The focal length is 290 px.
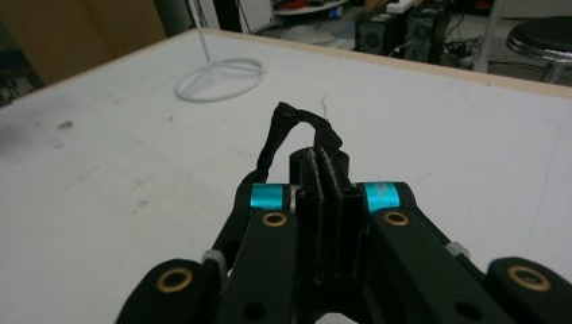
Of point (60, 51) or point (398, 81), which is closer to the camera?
point (398, 81)

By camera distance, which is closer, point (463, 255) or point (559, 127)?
point (463, 255)

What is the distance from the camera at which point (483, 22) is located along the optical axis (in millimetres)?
2193

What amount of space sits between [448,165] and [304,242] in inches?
8.36

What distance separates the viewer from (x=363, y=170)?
255 millimetres

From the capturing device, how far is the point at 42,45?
1.55m

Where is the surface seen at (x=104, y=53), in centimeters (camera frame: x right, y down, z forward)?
(-109.7, -65.5, 176.3)

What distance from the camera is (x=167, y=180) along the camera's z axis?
11.04 inches

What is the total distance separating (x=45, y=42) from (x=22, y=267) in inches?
72.85

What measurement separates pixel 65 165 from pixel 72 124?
10.2cm

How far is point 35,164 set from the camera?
1.097 feet

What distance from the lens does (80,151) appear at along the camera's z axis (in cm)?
34.2

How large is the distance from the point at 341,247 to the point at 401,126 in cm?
24.5

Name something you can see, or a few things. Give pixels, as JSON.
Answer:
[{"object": "black strap", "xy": [279, 128]}]

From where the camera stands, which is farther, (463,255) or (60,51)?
(60,51)

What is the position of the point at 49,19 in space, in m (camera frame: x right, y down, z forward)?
(-1.238, -0.743, 1.525)

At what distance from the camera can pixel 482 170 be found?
0.776 ft

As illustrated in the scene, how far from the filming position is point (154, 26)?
1918 millimetres
